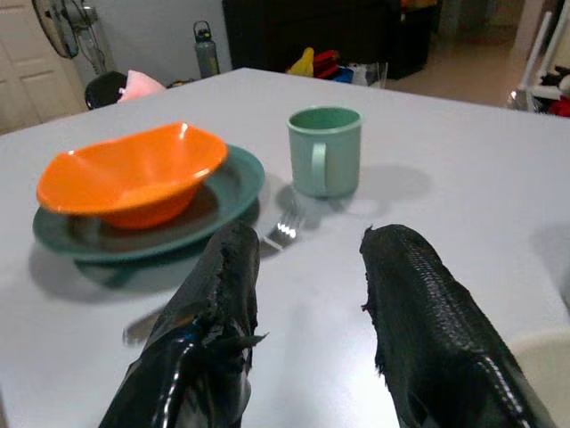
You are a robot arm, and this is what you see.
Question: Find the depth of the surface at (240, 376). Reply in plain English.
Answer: The estimated depth of the surface at (240, 376) from the camera is 66 millimetres.

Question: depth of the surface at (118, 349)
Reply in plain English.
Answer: The depth of the surface at (118, 349) is 254 millimetres.

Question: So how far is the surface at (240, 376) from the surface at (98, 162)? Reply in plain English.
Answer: Measured in 3D, the distance from the surface at (240, 376) to the surface at (98, 162) is 406 millimetres.

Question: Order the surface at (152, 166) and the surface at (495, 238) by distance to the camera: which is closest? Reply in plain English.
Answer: Out of the surface at (152, 166) and the surface at (495, 238), closest to the camera is the surface at (495, 238).

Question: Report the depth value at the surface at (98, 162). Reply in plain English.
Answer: The surface at (98, 162) lies at roughly 407 millimetres from the camera.

